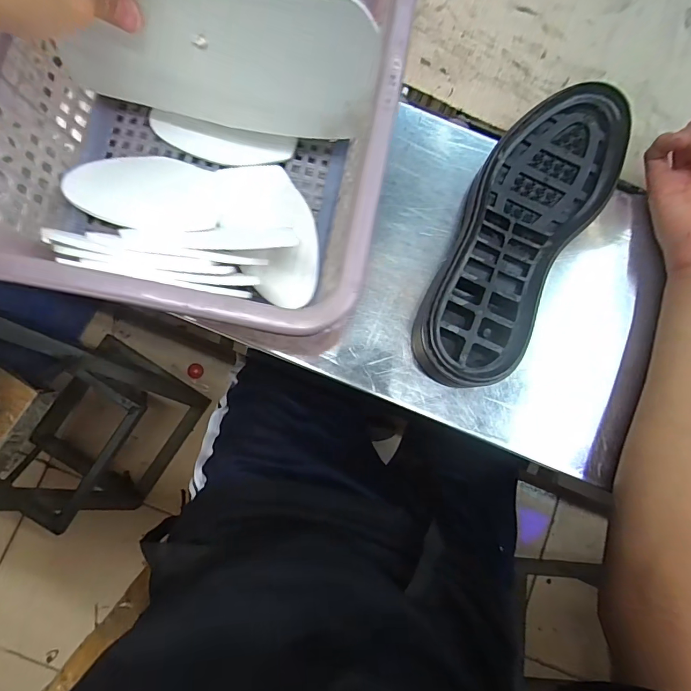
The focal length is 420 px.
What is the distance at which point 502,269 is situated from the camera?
0.987ft

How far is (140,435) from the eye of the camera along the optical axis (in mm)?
1013

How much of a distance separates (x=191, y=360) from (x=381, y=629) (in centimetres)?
91.9

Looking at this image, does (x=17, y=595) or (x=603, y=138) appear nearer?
(x=603, y=138)

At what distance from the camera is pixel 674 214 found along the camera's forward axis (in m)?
0.312

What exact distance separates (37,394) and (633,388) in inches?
20.20

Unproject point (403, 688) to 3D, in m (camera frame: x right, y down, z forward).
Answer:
(0.032, 0.192, 0.236)

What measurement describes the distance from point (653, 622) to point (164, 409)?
1006 mm

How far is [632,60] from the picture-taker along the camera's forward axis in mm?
385

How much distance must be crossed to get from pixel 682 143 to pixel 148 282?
1.217 ft

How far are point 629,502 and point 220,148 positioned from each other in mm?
380

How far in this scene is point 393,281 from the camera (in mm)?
317

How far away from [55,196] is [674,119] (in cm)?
50.9

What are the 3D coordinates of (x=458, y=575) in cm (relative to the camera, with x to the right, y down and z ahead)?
(9.4, 19.2, 35.1)

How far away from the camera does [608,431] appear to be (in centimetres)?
31.2

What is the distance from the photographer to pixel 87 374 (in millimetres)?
713

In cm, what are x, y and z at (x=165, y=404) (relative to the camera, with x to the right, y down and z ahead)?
(-44.3, 14.6, 103.6)

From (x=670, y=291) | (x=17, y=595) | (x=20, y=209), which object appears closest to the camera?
(x=20, y=209)

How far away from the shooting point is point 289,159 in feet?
1.051

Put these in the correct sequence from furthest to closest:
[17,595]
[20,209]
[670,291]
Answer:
1. [17,595]
2. [670,291]
3. [20,209]

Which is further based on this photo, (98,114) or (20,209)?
(98,114)

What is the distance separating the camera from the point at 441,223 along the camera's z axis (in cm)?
32.7

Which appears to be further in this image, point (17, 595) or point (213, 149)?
point (17, 595)
